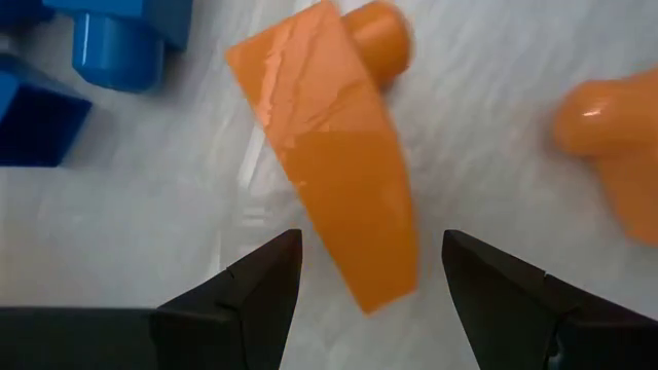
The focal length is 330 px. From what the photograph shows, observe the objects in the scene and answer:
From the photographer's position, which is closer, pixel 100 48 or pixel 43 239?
pixel 100 48

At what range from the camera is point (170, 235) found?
0.139m

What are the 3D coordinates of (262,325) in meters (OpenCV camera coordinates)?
(-0.015, 0.029, 0.070)

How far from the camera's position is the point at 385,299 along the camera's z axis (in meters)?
0.112

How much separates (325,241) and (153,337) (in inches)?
2.88

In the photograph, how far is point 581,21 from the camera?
13.5cm

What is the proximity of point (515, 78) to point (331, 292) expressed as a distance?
117mm

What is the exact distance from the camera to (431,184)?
0.138 m

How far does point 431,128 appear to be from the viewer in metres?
0.137

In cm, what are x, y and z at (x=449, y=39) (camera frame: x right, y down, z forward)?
(4.8, -6.0, 13.5)

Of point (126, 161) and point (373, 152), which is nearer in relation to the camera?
point (373, 152)

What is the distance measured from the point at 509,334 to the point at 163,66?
0.484 feet

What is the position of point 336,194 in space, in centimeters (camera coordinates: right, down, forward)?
(0.1, 0.2, 10.4)

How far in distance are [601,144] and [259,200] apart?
12.7 cm

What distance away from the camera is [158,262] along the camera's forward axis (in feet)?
0.457

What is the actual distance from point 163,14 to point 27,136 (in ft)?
0.215

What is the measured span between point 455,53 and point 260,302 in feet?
0.400

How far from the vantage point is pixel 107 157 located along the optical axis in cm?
13.6

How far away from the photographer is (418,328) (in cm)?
14.2

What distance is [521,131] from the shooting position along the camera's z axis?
137mm

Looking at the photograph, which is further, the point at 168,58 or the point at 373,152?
the point at 168,58
